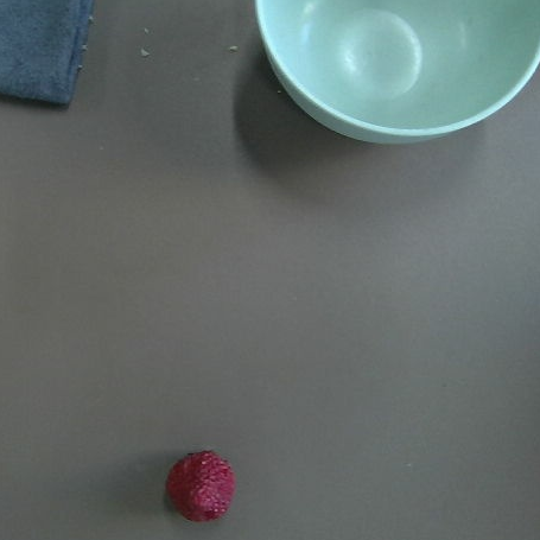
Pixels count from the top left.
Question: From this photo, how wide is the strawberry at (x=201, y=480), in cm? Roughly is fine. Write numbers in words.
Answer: Three centimetres

